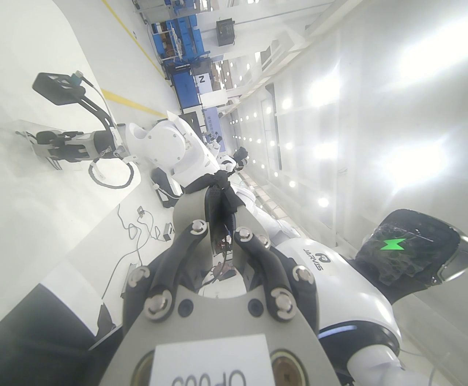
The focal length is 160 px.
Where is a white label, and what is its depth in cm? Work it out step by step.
Pixel: (238, 361)
Edges: (154, 360), (270, 360)
Size in pixels = 270 - 154 = 116 px
True size: about 3.4 cm
Distance = focal length * true size / size in pixels = 160 * 3.4 / 116 = 4.7 cm
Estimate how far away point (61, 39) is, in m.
0.483
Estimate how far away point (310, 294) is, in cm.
6.8
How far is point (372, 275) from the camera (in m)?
0.441
